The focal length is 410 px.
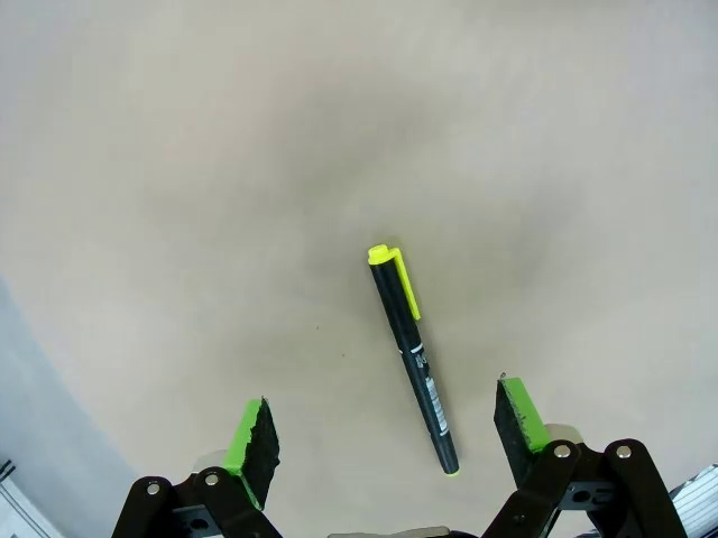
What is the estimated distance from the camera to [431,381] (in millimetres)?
182

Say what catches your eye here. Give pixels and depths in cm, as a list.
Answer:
- table [226, 168]: 17.1 cm
- thin black pen [414, 360]: 17.7 cm

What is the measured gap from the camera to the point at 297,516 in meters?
0.241

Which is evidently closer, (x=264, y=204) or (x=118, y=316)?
(x=264, y=204)

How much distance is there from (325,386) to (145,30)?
0.659 feet

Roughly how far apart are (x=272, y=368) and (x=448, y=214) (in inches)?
4.53

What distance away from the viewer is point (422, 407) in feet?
0.612

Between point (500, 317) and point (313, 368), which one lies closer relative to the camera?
point (500, 317)

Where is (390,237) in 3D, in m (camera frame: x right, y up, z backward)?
(0.014, 0.014, -0.171)

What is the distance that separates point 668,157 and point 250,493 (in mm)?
211

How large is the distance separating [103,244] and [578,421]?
0.912 ft

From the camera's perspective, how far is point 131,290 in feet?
0.652

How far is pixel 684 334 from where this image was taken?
0.543 feet

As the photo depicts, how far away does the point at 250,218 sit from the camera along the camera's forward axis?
177 millimetres

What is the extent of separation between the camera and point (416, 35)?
144 mm

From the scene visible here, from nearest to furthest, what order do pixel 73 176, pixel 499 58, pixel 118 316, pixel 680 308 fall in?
pixel 499 58 < pixel 680 308 < pixel 73 176 < pixel 118 316

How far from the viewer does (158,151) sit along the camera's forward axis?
0.172 m

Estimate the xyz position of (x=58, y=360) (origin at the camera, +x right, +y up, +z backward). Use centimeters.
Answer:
(-21.2, -6.4, -22.9)
